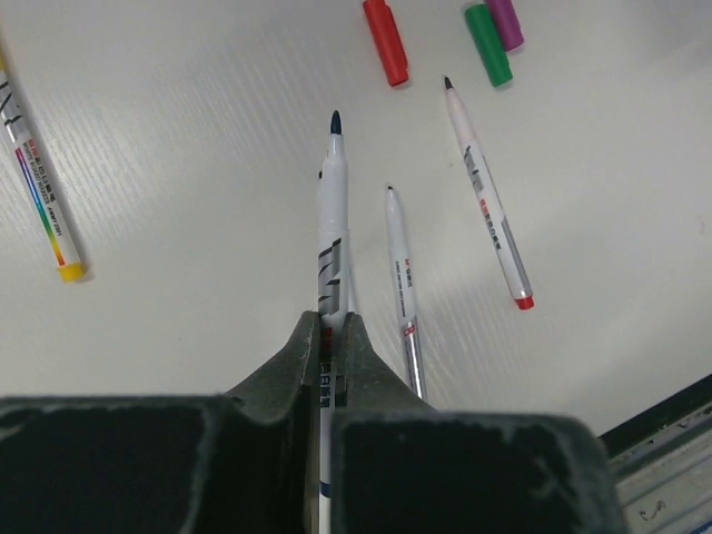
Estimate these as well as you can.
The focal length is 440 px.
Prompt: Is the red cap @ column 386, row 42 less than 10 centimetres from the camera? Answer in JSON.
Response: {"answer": false}

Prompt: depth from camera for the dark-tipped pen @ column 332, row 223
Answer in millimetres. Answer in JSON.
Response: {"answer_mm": 132}

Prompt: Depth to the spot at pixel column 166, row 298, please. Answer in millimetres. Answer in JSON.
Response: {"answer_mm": 221}

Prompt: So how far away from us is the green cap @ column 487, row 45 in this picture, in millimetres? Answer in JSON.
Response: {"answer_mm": 226}

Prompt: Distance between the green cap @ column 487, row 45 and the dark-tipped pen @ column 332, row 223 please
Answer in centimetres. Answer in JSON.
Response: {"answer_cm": 16.0}

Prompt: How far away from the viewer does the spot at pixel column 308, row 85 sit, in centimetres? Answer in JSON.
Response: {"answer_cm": 22.1}

